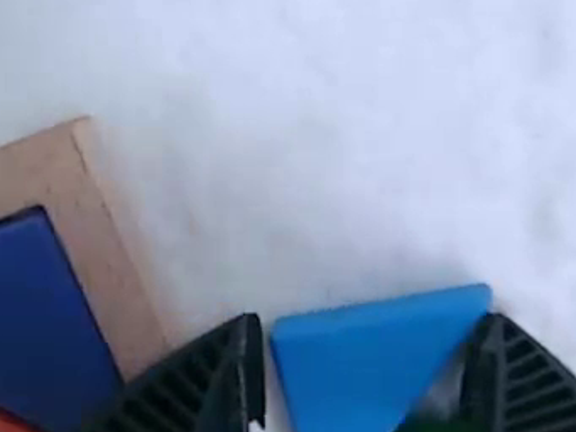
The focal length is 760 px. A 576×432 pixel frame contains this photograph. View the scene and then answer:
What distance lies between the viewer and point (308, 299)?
0.396ft

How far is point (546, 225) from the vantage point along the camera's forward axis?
0.111 m

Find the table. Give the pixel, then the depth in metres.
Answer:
(519, 32), 0.105 metres

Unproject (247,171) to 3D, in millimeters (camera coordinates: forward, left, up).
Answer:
(117, 6, 7)

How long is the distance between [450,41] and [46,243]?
6.7cm

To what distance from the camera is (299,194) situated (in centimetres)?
11.6

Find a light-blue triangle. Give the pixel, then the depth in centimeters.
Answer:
(352, 375), 11.8 centimeters

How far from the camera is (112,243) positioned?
119mm

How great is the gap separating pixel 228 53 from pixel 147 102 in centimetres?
1.5

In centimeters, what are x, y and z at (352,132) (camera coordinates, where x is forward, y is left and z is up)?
(11.3, -1.0, 1.2)

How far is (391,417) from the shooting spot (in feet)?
0.392

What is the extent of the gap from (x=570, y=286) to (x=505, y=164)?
2.1 centimetres

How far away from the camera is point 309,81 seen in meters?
0.112

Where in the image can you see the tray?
[108, 215]

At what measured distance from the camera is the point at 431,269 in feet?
0.380

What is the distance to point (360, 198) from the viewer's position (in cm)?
11.5

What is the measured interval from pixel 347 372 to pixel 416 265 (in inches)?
0.79
